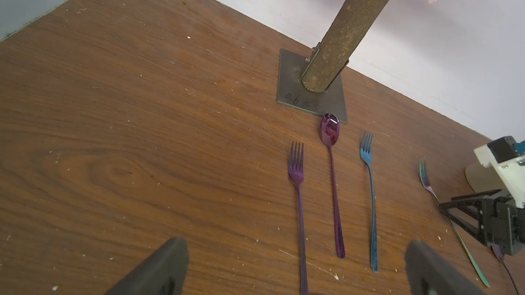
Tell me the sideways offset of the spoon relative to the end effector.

right: 6.6cm

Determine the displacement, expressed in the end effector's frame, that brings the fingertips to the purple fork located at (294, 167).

right: 0.1cm, down: 13.8cm, forward: 21.7cm

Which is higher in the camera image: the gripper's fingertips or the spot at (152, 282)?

the gripper's fingertips

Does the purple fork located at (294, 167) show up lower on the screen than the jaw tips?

no

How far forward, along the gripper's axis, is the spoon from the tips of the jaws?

29.7cm

